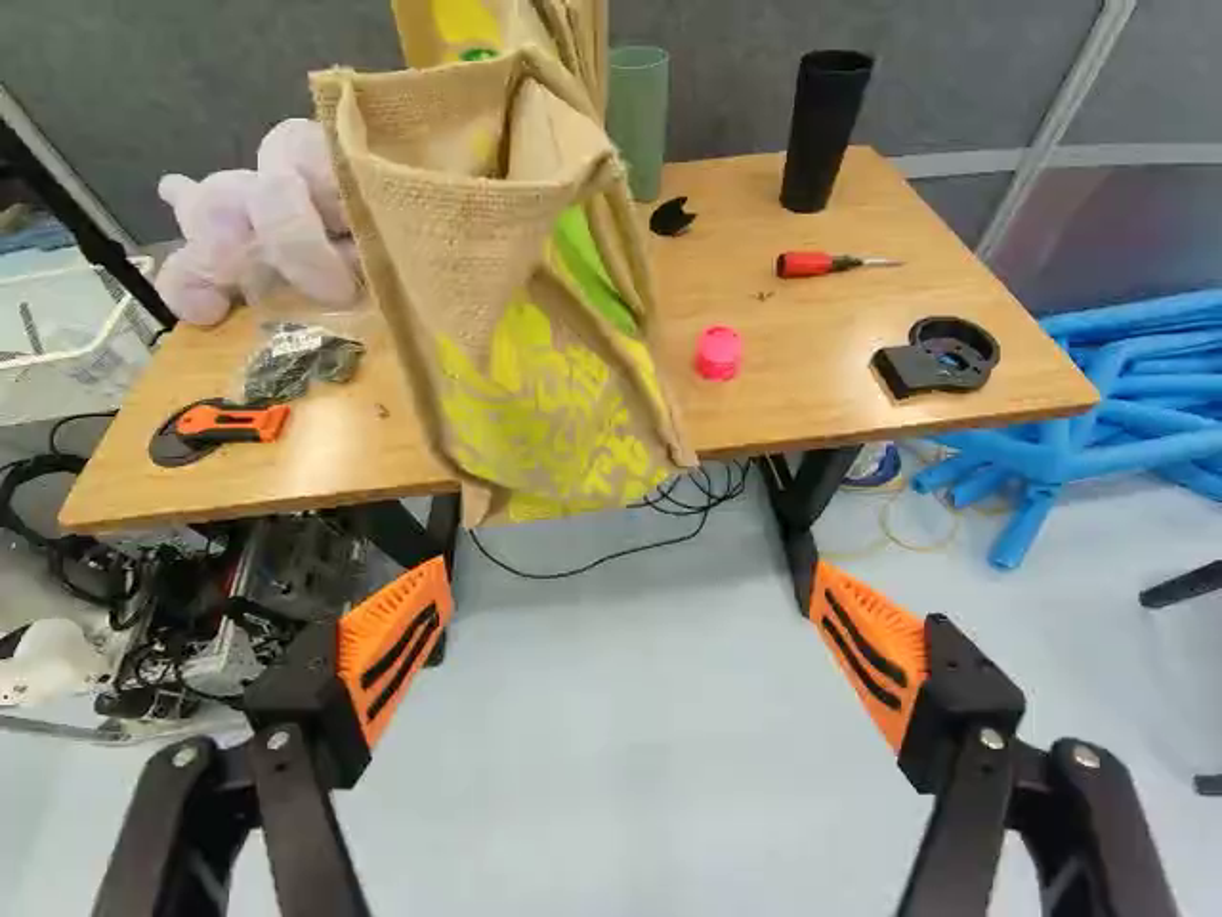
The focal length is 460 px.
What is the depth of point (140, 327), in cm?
61.7
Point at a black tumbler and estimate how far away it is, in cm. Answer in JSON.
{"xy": [833, 77], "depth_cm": 53.6}
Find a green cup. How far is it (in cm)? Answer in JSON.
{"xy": [638, 96], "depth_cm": 58.6}
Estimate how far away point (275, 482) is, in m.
0.444
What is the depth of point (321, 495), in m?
0.435
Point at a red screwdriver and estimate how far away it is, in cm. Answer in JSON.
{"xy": [795, 262], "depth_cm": 56.8}
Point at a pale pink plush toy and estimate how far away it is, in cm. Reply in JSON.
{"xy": [273, 220], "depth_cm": 49.6}
